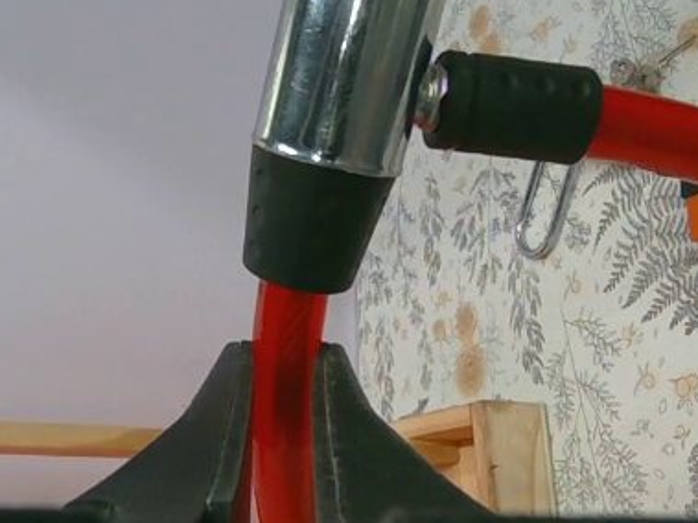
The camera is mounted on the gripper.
1. Is the spot at (645, 181) more remote from the camera than the spot at (501, 37)?
No.
2. When you look at this photo, can you tell me which of the two, the spot at (280, 240) or the spot at (48, 494), is positioned farther away from the camera that took it? Answer in a sentence.
For the spot at (280, 240) versus the spot at (48, 494), the deeper object is the spot at (48, 494).
3. Which is closer to where the photo was taken from, the spot at (500, 457) or the spot at (439, 477)? Answer in a sentence.
Checking the spot at (500, 457) against the spot at (439, 477), the one with less depth is the spot at (439, 477).
4. distance the spot at (562, 411) and the spot at (501, 37)
Give it in meters. Answer in a sentence.
The estimated distance from the spot at (501, 37) to the spot at (562, 411) is 0.310 meters.
5. For this image, determine the depth of the spot at (562, 411). Give it in meters. Answer in a sentence.
The spot at (562, 411) sits 0.543 meters from the camera.
